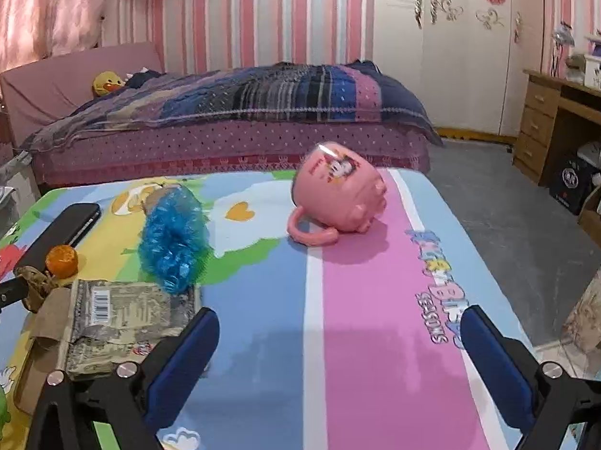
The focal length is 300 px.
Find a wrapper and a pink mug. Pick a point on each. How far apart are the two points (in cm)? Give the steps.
Wrapper: pixel (121, 310), depth ≈ 18.3 cm
Pink mug: pixel (337, 200), depth ≈ 26.0 cm
Difference across the image ≈ 19.5 cm
Depth difference = 26.0 - 18.3 = 7.7 cm
Total distance = √(difference across the image² + depth difference²) = √(19.5² + 7.7²) = 21.0 cm
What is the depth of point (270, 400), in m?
0.149
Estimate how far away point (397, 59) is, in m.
2.024
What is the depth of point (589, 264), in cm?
95.9
